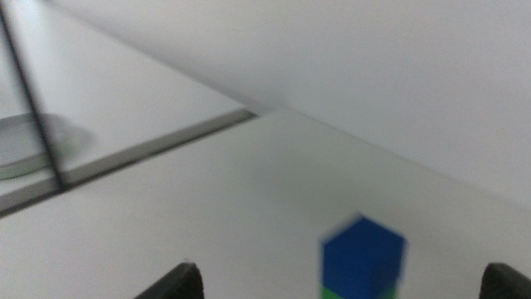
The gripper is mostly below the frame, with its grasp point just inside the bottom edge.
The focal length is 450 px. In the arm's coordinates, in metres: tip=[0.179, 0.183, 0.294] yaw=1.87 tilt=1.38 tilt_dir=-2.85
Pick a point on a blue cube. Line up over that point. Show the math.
Blue cube: at (361, 260)
Spot straight below the gripper: below the picture
Offset right in the picture ≈ 0.028 m
Offset up in the picture ≈ 0.165 m
Picture right, in the arm's axes = (cos(yaw), sin(yaw)) = (cos(1.87), sin(1.87)) = (-0.295, 0.956)
Picture up, in the arm's axes = (-sin(yaw), cos(yaw)) = (-0.956, -0.295)
Move = offset right × picture right + offset up × picture up = 0.028 × (-0.295, 0.956) + 0.165 × (-0.956, -0.295) = (-0.166, -0.022) m
Goal = tip + move = (0.179, 0.183) + (-0.166, -0.022) = (0.013, 0.161) m
Length of the move = √((-0.166)² + (-0.022)²) = 0.167 m
Lined up before moving (within 0.02 m)? 0.167 ≥ 0.02, so no
